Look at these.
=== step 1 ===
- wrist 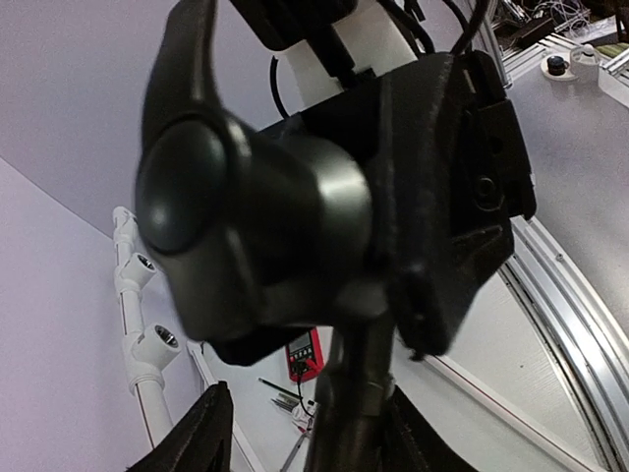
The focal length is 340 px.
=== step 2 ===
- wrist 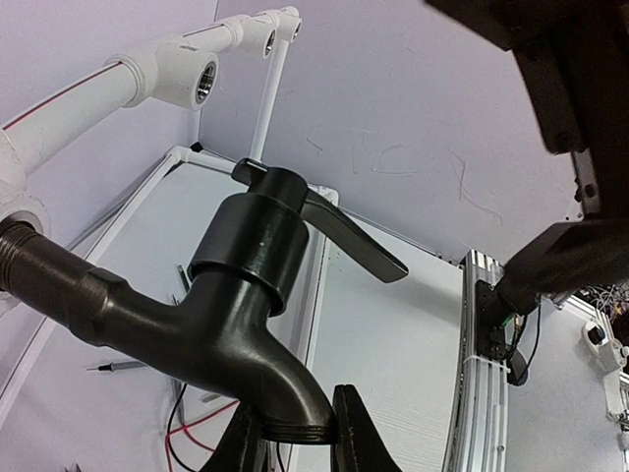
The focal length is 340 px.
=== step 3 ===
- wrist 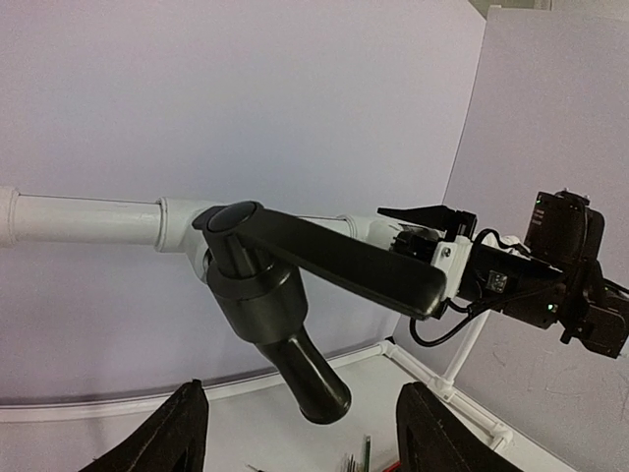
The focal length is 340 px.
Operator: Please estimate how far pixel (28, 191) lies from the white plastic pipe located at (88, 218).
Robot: 245 mm
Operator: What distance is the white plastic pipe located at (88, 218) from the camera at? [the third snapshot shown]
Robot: 159 mm
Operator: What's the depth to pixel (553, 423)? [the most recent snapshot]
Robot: 528 mm
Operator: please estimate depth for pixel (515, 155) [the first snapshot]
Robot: 100 mm
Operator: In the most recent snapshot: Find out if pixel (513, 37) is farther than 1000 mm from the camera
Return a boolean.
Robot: false
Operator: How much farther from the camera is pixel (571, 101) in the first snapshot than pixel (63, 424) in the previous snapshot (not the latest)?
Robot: 247 mm
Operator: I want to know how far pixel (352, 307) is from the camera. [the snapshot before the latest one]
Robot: 573 mm
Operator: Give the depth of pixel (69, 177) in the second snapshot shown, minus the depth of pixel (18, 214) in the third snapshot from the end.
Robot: -96 mm
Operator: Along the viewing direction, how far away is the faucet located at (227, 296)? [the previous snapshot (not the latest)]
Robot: 76 mm
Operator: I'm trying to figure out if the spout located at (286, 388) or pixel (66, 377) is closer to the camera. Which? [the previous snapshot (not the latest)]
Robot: the spout located at (286, 388)
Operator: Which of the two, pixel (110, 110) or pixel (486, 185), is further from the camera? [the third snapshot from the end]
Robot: pixel (110, 110)
